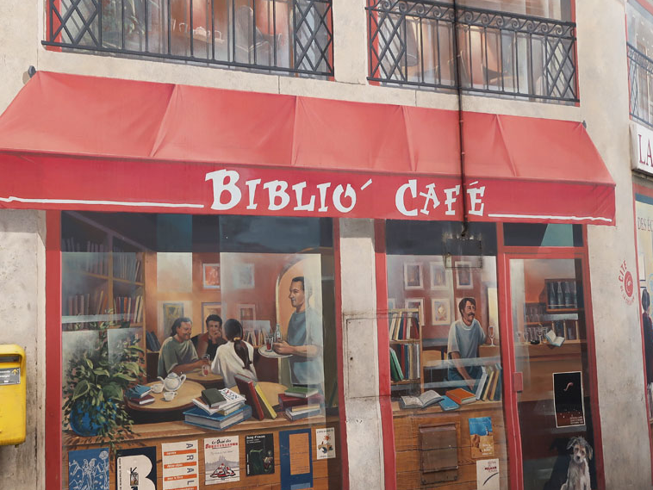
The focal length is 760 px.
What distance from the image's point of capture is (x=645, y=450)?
7917 millimetres

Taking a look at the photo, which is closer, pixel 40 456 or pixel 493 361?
pixel 40 456

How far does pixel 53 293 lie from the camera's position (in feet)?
18.3

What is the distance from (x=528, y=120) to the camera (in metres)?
7.44

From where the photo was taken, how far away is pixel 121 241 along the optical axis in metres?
5.88

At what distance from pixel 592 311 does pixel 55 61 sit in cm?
545

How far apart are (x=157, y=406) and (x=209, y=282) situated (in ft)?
3.44

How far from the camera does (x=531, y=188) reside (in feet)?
22.7

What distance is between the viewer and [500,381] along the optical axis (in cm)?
718

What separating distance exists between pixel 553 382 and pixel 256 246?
3279 millimetres

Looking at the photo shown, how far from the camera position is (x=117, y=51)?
5940 millimetres

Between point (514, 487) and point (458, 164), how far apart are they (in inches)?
121

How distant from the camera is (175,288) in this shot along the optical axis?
6045 mm

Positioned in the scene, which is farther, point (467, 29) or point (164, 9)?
point (467, 29)

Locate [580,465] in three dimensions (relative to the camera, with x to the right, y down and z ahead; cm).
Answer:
(248, 216, 740)

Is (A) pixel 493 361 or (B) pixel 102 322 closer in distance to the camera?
(B) pixel 102 322

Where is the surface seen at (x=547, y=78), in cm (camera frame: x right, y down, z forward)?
(225, -169, 772)

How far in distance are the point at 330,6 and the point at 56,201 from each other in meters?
2.99

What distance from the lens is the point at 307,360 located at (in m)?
6.47

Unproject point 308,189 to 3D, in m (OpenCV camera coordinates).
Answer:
(-0.14, -0.44, 6.08)

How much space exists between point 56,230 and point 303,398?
2418 millimetres
